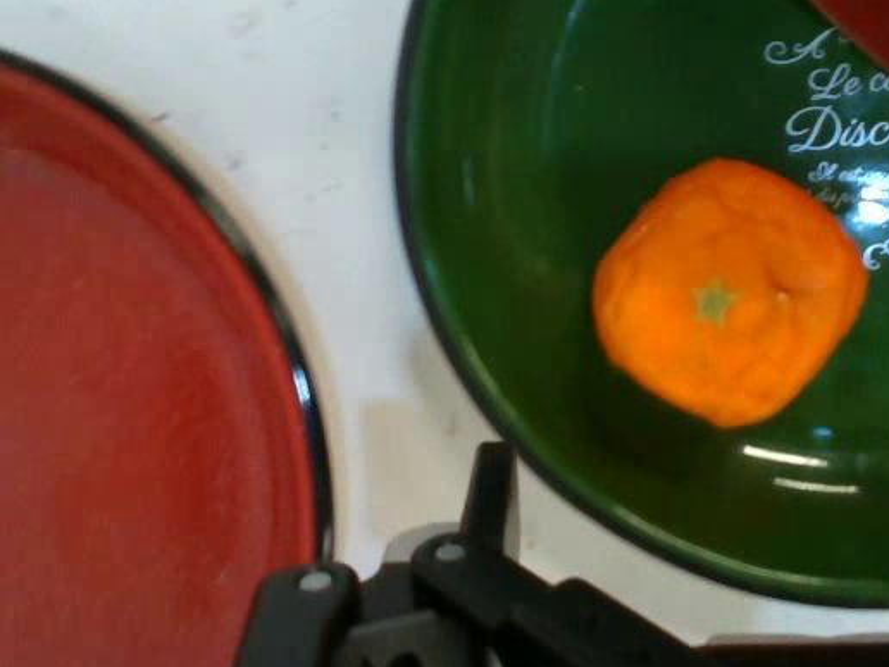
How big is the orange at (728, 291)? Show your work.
Actual size ≈ 5.7 cm
Edge pixels: (650, 390), (807, 193)
Apparent size = √((807 - 650)² + (390 - 193)²) = 252 px
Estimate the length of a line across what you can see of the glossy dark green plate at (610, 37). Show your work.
Actual size ≈ 13.2 cm
Edge pixels: (541, 472), (881, 72)
Apparent size = √((881 - 541)² + (472 - 72)²) = 525 px
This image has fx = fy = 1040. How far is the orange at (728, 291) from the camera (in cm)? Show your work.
Distance = focal length × actual size / apparent size = 1040 × 5.7 / 252 = 23.5 cm
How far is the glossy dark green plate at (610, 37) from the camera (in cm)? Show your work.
Distance = focal length × actual size / apparent size = 1040 × 13.2 / 525 = 26.1 cm
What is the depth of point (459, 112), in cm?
26.6
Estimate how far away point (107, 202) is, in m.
0.286
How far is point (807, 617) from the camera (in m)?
0.278
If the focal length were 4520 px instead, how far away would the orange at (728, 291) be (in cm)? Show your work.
Distance = focal length × actual size / apparent size = 4520 × 5.7 / 252 = 102.2 cm
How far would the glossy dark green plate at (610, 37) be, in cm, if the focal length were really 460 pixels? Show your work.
Distance = focal length × actual size / apparent size = 460 × 13.2 / 525 = 11.6 cm
